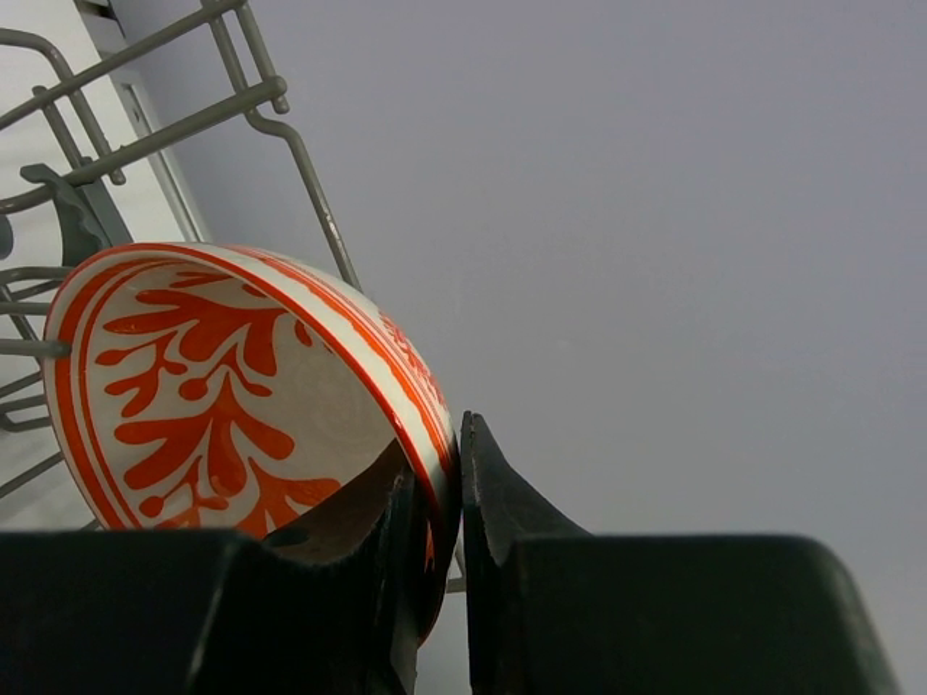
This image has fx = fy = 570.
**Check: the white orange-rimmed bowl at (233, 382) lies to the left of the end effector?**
yes

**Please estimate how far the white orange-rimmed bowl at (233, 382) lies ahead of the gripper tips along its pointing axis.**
That'd be 2.0 centimeters.

